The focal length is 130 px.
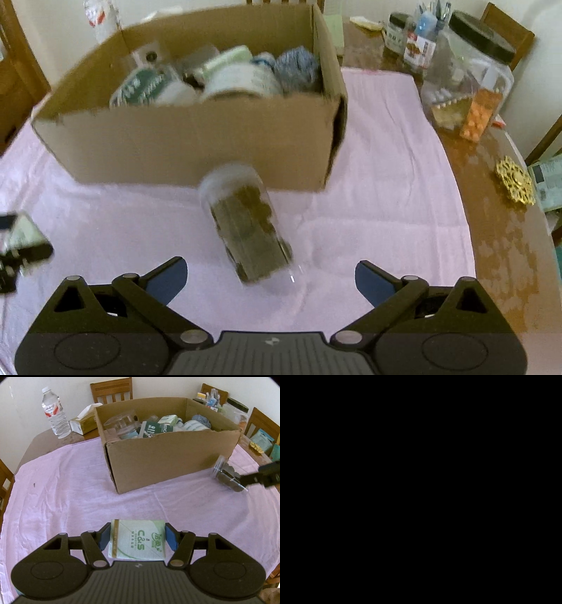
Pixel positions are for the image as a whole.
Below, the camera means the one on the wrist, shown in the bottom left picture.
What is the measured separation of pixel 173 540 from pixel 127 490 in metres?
0.139

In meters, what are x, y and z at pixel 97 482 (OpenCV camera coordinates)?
(-0.080, -0.024, 0.247)

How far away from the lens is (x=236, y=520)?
18.6 centimetres

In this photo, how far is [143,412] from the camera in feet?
1.025

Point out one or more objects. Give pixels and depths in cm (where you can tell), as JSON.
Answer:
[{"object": "cardboard box", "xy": [167, 453], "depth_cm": 18.3}, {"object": "pink cloth", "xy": [70, 490], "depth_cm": 23.7}, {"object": "water bottle", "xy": [54, 412]}, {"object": "jar", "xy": [227, 475], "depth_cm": 20.5}]

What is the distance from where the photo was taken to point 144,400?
285mm

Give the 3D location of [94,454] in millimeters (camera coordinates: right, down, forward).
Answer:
(-109, -101, 302)

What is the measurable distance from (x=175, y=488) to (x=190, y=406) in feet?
0.945

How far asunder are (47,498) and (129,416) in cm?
24.6

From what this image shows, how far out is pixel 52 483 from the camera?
0.250 meters

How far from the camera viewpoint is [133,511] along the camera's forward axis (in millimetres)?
208

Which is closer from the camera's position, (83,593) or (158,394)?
(83,593)

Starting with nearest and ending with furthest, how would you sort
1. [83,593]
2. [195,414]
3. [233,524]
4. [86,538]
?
[83,593], [86,538], [233,524], [195,414]

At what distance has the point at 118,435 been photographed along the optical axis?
282 mm

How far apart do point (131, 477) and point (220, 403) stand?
1.371m

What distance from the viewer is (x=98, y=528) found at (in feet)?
0.631

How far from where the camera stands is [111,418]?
27.7 cm
